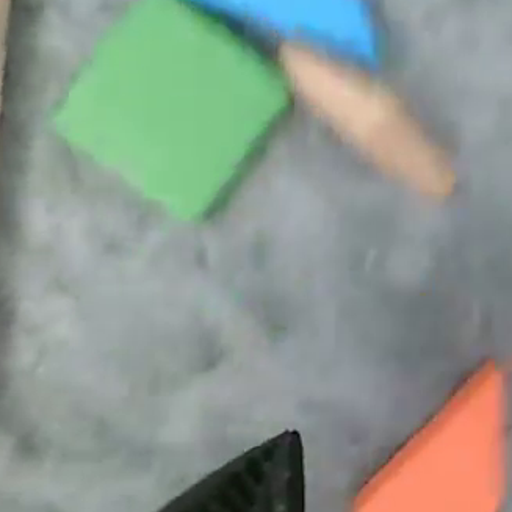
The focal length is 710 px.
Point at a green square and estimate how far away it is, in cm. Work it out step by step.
Location: (173, 104)
Endpoints: (122, 175), (225, 28)
Size in the image = sqrt((225 - 122)^2 + (175 - 28)^2) = 179 px
Physical size ≈ 3.6 cm
Distance from the camera = focal length * physical size / size in the image = 710 * 3.6 / 179 = 14.3 cm
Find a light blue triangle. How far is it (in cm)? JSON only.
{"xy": [310, 5], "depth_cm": 14.2}
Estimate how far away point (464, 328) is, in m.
0.171
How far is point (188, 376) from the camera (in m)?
0.165
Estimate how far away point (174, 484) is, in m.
0.171
